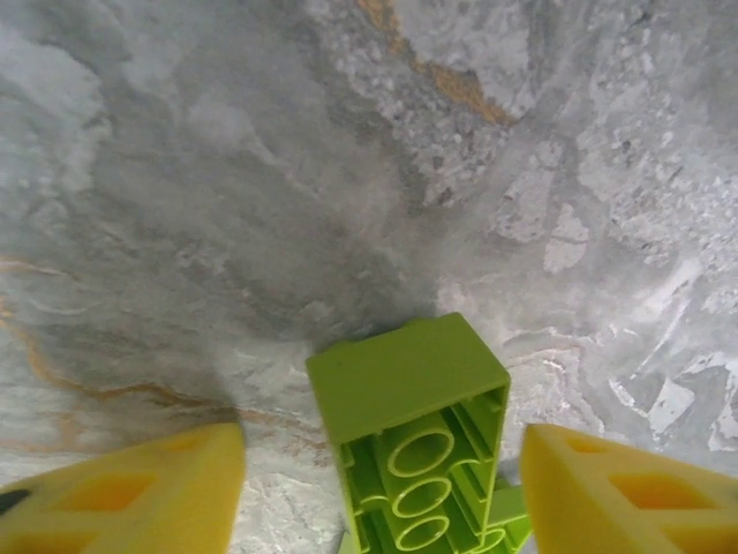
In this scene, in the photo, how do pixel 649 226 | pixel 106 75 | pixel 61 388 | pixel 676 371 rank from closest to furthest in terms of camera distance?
pixel 106 75
pixel 61 388
pixel 649 226
pixel 676 371

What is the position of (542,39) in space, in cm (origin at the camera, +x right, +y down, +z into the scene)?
(2.6, -3.7, 6.9)

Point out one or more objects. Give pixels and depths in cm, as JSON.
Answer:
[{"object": "lime green brick", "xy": [404, 421], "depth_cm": 7.2}]

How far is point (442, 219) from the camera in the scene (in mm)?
81

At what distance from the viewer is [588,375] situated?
131 millimetres

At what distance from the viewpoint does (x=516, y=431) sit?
5.28 inches

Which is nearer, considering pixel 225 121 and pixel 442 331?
pixel 225 121

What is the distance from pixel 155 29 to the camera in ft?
0.170

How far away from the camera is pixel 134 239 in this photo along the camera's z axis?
0.064m

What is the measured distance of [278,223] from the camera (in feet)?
0.232

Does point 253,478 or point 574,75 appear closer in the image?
point 574,75

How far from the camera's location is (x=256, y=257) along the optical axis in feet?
0.239

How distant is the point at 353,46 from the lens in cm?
6.0

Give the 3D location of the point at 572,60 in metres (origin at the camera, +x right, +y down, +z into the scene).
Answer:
(0.032, -0.035, 0.073)

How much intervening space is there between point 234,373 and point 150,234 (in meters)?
0.032

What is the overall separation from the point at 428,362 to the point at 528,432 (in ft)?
0.087

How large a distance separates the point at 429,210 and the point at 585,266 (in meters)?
0.046

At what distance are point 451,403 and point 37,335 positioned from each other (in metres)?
0.065
